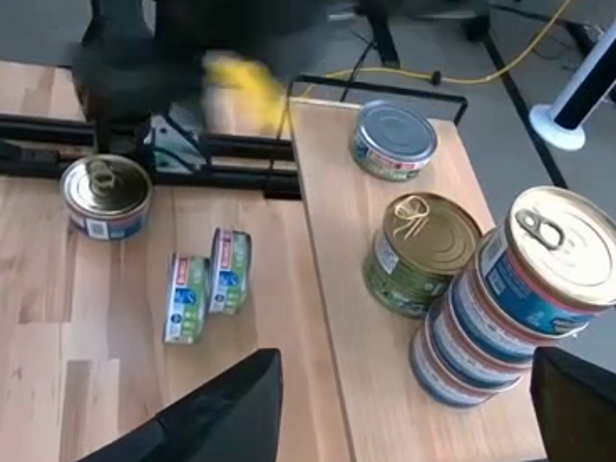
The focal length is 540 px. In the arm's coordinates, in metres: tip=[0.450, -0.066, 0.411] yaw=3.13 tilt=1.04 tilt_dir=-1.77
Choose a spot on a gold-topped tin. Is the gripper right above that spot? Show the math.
Gold-topped tin: pixel (417, 251)
Spot straight below the gripper: below the picture
Error right in the picture: about 0.097 m
Error up in the picture: about 0.216 m
Picture right, in the arm's axes = (cos(yaw), sin(yaw)) = (cos(3.13), sin(3.13)) = (-1.000, 0.012)
Picture up, in the arm's axes = (-sin(yaw), cos(yaw)) = (-0.012, -1.000)
Move = error right * picture right + error up * picture up = 0.097 * (-1.000, 0.012) + 0.216 * (-0.012, -1.000) = (-0.100, -0.215) m
New position = tip + move = (0.450, -0.066) + (-0.100, -0.215) = (0.350, -0.281) m
Distance to move = sqrt((-0.100)^2 + (-0.215)^2) = 0.237 m
Lined up (within 0.02 m)? 0.237 >= 0.02, so no
